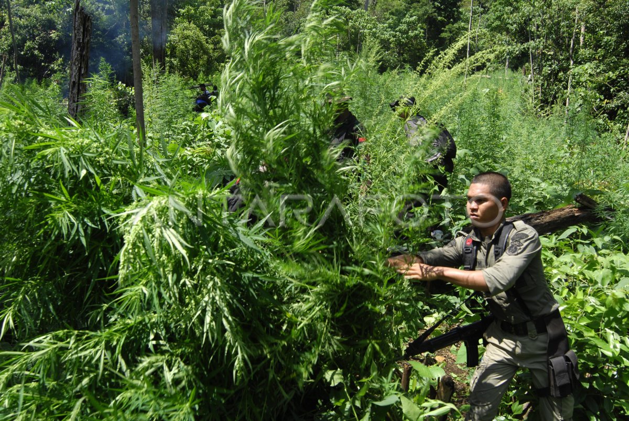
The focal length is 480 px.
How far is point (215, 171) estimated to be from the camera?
7.11ft

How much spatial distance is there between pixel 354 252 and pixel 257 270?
319 mm

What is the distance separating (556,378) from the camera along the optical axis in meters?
2.26

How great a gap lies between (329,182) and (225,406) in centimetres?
76

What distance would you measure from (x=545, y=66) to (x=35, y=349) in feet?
42.1

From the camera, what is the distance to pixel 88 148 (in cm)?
160

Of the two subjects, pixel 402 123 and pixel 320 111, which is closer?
pixel 320 111

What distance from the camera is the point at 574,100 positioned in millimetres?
7340

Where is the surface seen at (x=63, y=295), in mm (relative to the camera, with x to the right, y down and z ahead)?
(-812, 275, 1561)

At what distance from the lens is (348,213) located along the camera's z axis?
1.65 meters

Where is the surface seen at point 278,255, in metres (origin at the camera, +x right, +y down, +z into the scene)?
(-0.12, 0.14, 1.57)

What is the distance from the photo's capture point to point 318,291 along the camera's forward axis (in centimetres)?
147

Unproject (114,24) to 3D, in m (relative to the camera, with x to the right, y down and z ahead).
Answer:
(-7.54, -7.00, 18.14)

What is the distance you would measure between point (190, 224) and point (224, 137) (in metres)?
2.20

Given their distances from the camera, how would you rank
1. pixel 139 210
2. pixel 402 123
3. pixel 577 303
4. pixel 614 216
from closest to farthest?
pixel 139 210 < pixel 402 123 < pixel 577 303 < pixel 614 216

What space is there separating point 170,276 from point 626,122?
1109 centimetres

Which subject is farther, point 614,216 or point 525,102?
point 525,102

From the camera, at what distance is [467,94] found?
3508 mm

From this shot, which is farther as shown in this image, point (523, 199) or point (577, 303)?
point (523, 199)

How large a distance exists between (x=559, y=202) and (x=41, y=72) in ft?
70.2

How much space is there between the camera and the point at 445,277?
1.90 meters

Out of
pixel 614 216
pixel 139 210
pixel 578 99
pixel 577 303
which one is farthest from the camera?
pixel 578 99

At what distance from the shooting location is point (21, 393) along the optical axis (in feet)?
4.20
